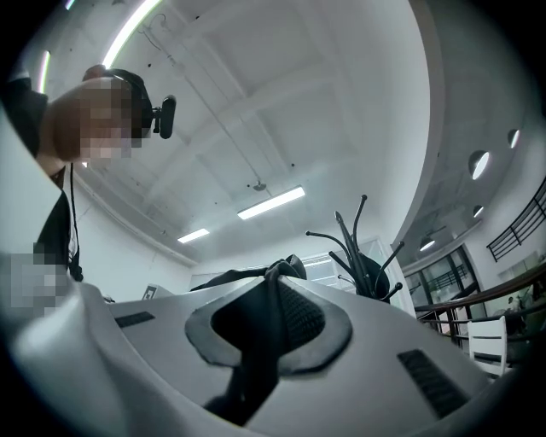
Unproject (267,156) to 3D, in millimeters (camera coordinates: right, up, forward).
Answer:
(-122, 1135, 2316)

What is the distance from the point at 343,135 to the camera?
193.9 cm

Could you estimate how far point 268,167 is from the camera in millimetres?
2476

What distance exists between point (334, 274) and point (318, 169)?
2.039 meters

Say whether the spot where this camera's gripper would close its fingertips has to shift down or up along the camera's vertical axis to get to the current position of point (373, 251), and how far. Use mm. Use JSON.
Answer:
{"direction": "down", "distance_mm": 604}

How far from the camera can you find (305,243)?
269.5 cm

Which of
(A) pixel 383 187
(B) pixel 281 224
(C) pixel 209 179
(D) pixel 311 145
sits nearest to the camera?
(A) pixel 383 187

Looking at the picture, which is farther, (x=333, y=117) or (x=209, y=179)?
(x=209, y=179)

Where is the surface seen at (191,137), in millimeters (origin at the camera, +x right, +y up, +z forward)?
(-1548, 1472, 1949)

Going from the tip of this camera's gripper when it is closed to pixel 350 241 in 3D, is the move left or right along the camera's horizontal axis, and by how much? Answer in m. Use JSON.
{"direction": "right", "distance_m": 0.310}

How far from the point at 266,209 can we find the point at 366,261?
1.692m

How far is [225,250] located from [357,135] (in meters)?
4.211

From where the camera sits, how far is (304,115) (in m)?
1.765

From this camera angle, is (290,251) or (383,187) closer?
(383,187)

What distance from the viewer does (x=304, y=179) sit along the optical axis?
263.0cm

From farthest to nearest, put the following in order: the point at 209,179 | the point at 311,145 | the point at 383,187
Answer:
the point at 209,179 → the point at 311,145 → the point at 383,187

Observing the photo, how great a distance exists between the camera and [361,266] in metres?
0.385

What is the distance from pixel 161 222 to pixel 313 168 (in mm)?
4820

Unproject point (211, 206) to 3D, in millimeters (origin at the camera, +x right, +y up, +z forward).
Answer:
(-1658, 263, 3186)

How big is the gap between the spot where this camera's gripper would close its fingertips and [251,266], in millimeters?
3076

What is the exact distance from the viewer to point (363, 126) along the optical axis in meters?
1.552

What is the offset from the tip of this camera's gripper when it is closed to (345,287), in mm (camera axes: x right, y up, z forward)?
(1230, -1156, 1741)

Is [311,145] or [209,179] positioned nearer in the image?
[311,145]

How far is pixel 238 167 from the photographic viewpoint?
2477 mm

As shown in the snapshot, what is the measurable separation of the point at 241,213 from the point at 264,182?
3.267 feet

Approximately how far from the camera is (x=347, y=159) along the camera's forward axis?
2.232 m

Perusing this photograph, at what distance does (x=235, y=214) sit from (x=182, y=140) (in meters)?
2.100
